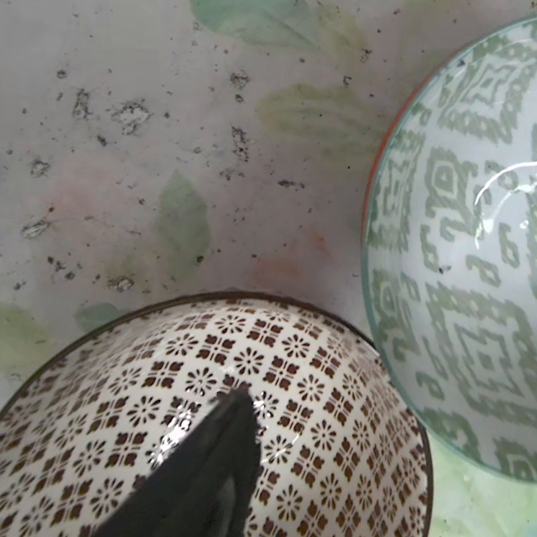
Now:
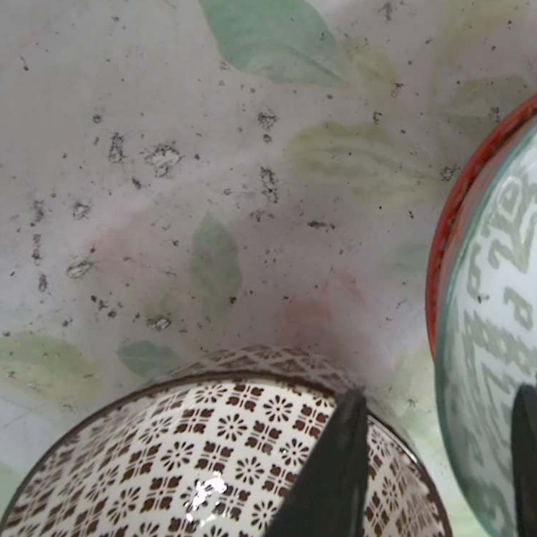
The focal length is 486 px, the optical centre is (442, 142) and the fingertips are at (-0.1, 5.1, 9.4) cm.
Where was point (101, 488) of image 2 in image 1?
[69, 435]
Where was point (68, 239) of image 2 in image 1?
[25, 198]
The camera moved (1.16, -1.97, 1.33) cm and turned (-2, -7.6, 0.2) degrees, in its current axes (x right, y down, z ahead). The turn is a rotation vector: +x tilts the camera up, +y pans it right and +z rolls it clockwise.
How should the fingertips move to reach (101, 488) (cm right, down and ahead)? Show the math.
Same point in image 1: (69, 435)
Lens distortion: small
Corrected for the turn = (69, 435) rotated by (2, 7.6, -0.2) degrees = (169, 390)
Parallax in y = 390 - 488 = -98 px
Pixels from centre = 390 - 142 = 248 px
Depth = (focal length × move down - pixels from centre × move ahead) / parallax = (486 × (-1.97) - 248 × 1.33) / (-98) = (-957.42 - 329.84) / (-98) = -1287.26 / (-98) = 13.1 cm
Right of the camera ≈ -9.2 cm
Down from the camera ≈ 8.7 cm
Offset = (right, down, depth) - fingertips = (-9.2, 8.7, 13.1) - (-0.1, 5.1, 9.4) = (-9.1, 3.6, 3.7) cm
Would the fingertips close on that exact spot? no
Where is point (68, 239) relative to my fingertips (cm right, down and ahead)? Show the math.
Same point in image 1: (25, 198)
Lens distortion: small
Corrected for the turn = (25, 198) rotated by (2, 7.6, -0.2) degrees = (127, 178)
Parallax in y = 178 - 239 = -61 px
Pixels from centre = 178 - 142 = 36 px
Depth = (focal length × move down - pixels from centre × move ahead) / parallax = (486 × (-1.97) - 36 × 1.33) / (-61) = (-957.42 - 47.88) / (-61) = -1005.3 / (-61) = 16.5 cm
Right of the camera ≈ -12.7 cm
Down from the camera ≈ 3.1 cm
Offset = (right, down, depth) - fingertips = (-12.7, 3.1, 16.5) - (-0.1, 5.1, 9.4) = (-12.6, -2.0, 7.1) cm
Would the fingertips close on that exact spot? no
